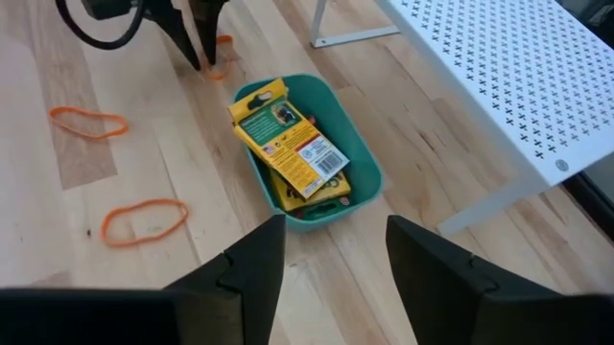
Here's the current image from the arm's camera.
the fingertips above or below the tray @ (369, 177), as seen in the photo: below
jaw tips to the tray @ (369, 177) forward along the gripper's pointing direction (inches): 7.3
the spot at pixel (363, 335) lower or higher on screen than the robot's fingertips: lower
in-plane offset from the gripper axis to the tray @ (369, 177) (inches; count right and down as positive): (1.9, 2.1)
